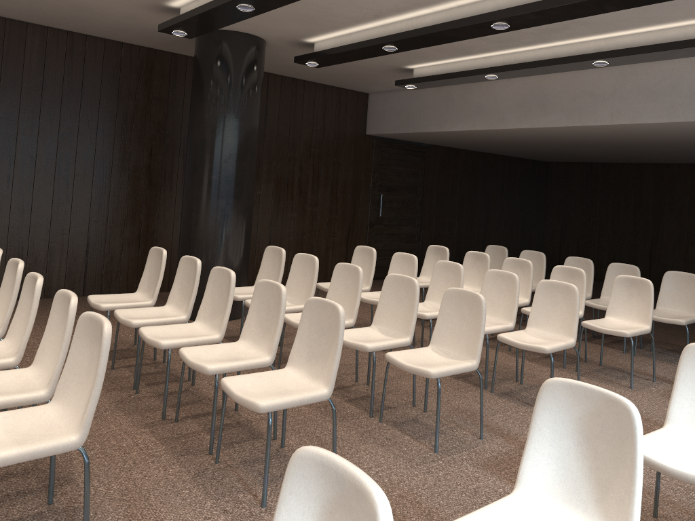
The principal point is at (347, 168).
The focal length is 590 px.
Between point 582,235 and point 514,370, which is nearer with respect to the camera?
point 514,370

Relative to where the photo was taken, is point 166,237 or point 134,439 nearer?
point 134,439

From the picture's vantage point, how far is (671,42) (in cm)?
514

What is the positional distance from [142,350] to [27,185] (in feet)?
11.9

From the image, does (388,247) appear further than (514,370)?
Yes

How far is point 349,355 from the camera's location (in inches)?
215

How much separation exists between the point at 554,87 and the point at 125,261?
5.76 m

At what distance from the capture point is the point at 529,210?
511 inches

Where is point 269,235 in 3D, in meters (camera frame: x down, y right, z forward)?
(0.99, -1.16, 8.82)

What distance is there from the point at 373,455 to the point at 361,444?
158 millimetres

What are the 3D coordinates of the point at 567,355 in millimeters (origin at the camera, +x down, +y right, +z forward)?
(1896, 2238, 6045)

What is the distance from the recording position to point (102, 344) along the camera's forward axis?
7.94 ft

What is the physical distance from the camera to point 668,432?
9.33ft

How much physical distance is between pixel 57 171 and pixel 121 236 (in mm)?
1099

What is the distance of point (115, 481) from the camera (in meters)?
2.93

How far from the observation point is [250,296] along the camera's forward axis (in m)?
5.53

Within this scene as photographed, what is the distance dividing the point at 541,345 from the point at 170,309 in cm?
287

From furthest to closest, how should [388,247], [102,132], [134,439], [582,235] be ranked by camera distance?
1. [582,235]
2. [388,247]
3. [102,132]
4. [134,439]

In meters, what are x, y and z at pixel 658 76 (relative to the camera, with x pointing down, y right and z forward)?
(-0.98, 3.32, 6.34)

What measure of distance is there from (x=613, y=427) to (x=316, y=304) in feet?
5.73

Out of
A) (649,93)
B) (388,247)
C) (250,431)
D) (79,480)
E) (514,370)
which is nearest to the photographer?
(79,480)

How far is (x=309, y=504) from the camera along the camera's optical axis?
1421 mm

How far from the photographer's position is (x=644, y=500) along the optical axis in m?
3.13
